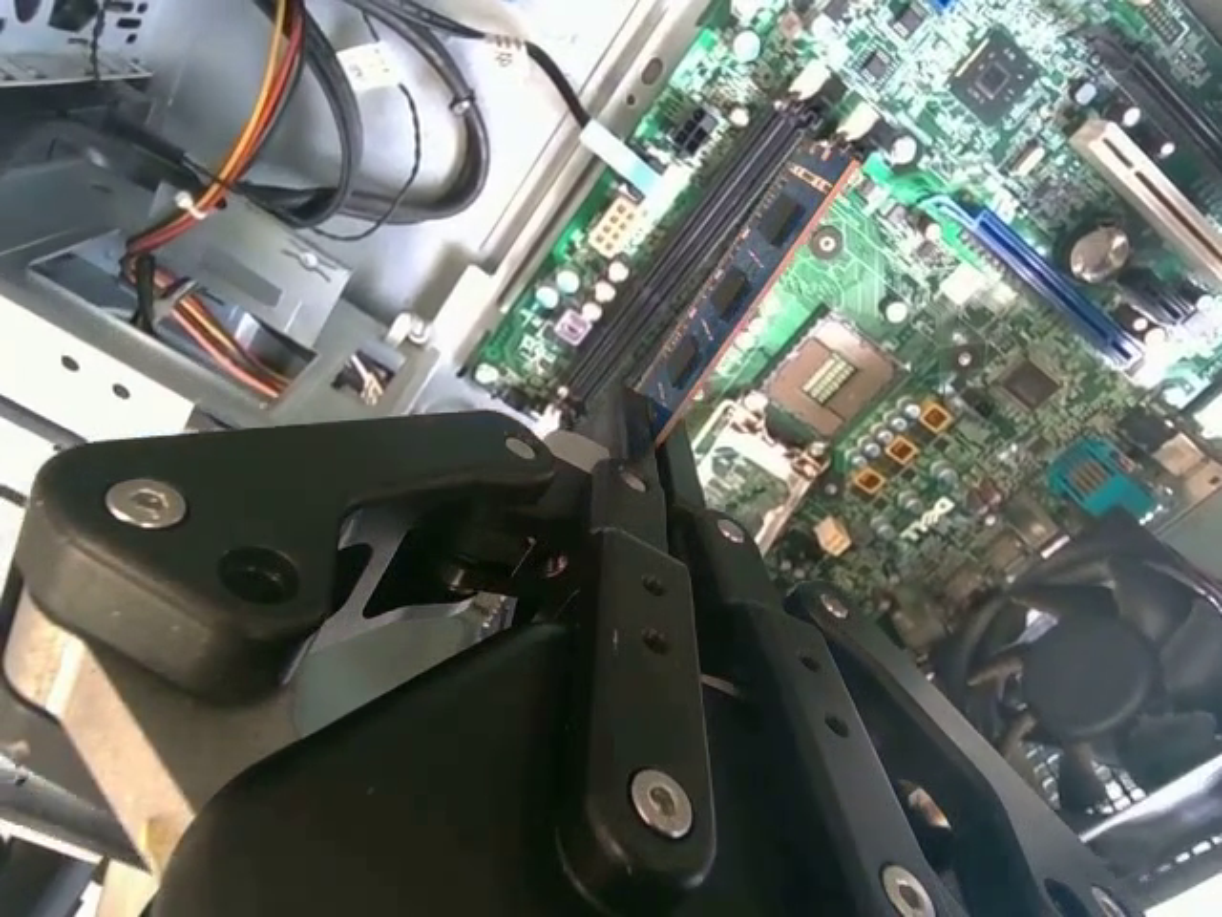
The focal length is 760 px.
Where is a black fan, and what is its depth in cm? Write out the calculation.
Position in the image: (1093, 660)
Edges: (1033, 570), (1180, 773)
Size in the image = √((1180 - 1033)² + (773 - 570)²) = 251 px
Real size ≈ 8.7 cm
Distance from the camera = focal length × real size / size in the image = 760 × 8.7 / 251 = 26.3 cm
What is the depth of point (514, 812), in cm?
6.4
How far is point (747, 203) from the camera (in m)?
0.263
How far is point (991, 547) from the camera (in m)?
0.337
